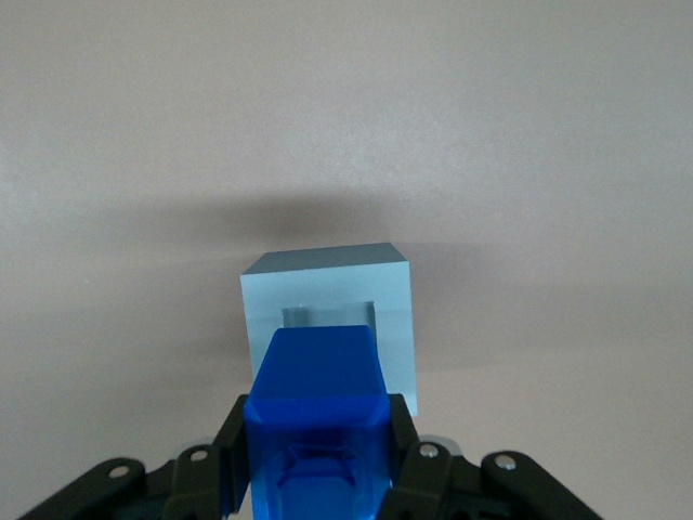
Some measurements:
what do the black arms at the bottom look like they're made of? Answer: probably black plastic
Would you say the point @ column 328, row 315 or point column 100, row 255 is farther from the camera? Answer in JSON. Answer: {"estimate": "point column 100, row 255"}
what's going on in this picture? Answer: a blue and black gripper is reaching toward a pale blue block with a square recess, set against a plain light grey surface.
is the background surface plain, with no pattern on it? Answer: yes, it's a plain light greyish surface.
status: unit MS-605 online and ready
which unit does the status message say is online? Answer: MS-605
